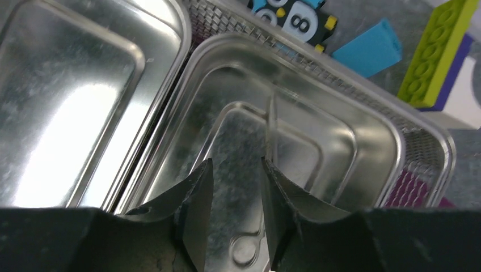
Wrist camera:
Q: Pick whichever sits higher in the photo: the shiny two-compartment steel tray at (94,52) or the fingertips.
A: The shiny two-compartment steel tray at (94,52).
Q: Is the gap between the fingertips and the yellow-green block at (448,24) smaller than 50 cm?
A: Yes.
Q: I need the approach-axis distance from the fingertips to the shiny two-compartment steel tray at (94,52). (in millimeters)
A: 80 mm.
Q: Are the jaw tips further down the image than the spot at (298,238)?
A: No.
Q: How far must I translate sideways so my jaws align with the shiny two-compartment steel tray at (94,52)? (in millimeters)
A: Left by 105 mm.
